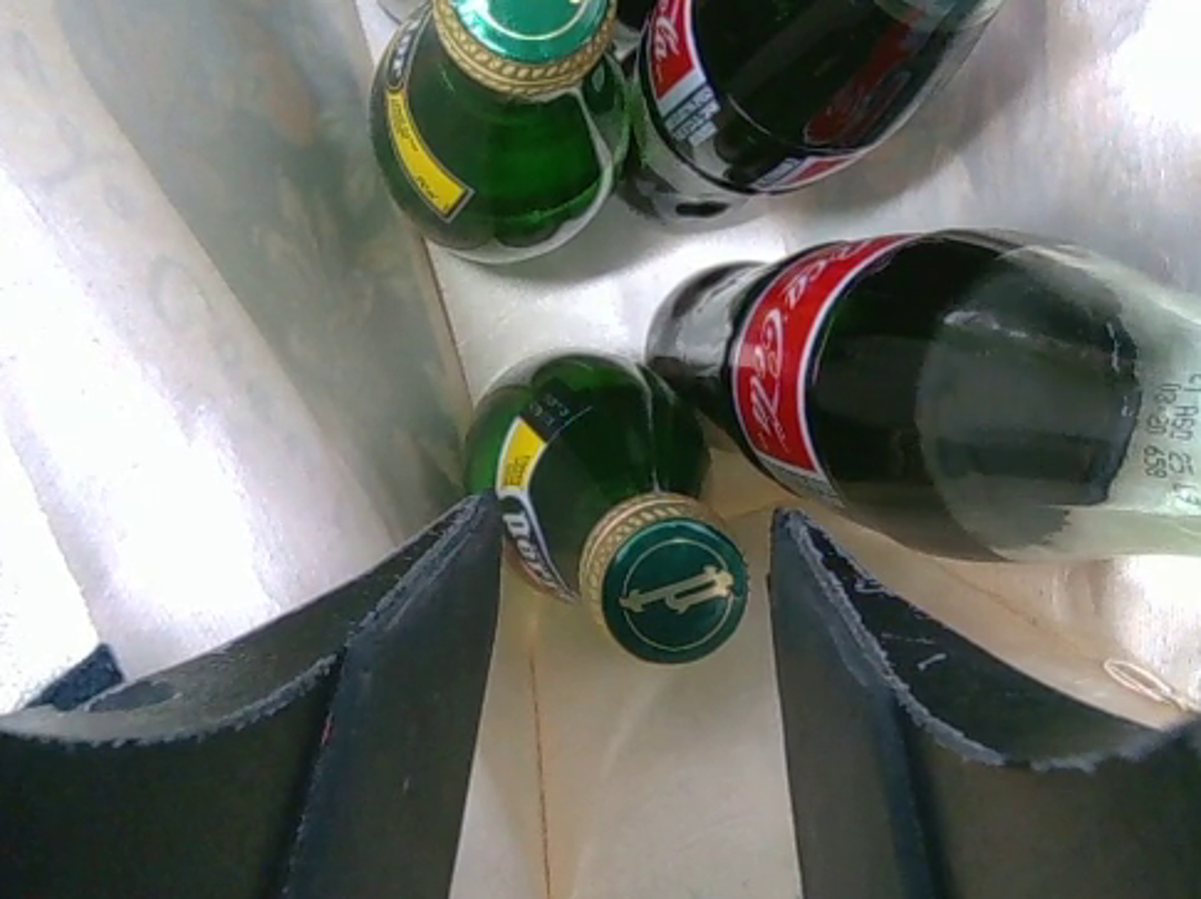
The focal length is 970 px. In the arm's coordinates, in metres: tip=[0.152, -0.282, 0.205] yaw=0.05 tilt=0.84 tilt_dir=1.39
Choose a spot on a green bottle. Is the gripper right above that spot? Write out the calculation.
Green bottle: pixel (585, 444)
Spot straight below the gripper: (612, 508)
Offset right in the picture ~ 0.002 m
Offset up in the picture ~ 0.007 m
Picture right, in the arm's axes = (cos(yaw), sin(yaw)) = (cos(0.05), sin(0.05)) = (0.999, 0.050)
Picture up, in the arm's axes = (-sin(yaw), cos(yaw)) = (-0.050, 0.999)
Move = offset right * picture right + offset up * picture up = 0.002 * (0.999, 0.050) + 0.007 * (-0.050, 0.999) = (0.002, 0.007) m
Target = tip + move = (0.152, -0.282) + (0.002, 0.007) = (0.154, -0.275) m
Distance to move = sqrt(0.002**2 + 0.007**2) = 0.007 m
Lined up (within 0.02 m)? 0.007 < 0.02, so yes
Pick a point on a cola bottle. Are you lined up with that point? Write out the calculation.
Cola bottle: pixel (991, 395)
Spot straight below the gripper: (612, 508)
Offset right in the picture ~ 0.050 m
Offset up in the picture ~ 0.022 m
Picture right, in the arm's axes = (cos(yaw), sin(yaw)) = (cos(0.05), sin(0.05)) = (0.999, 0.050)
Picture up, in the arm's axes = (-sin(yaw), cos(yaw)) = (-0.050, 0.999)
Move = offset right * picture right + offset up * picture up = 0.050 * (0.999, 0.050) + 0.022 * (-0.050, 0.999) = (0.049, 0.024) m
Target = tip + move = (0.152, -0.282) + (0.049, 0.024) = (0.201, -0.258) m
Distance to move = sqrt(0.049**2 + 0.024**2) = 0.055 m
Lined up (within 0.02 m)? 0.055 >= 0.02, so no
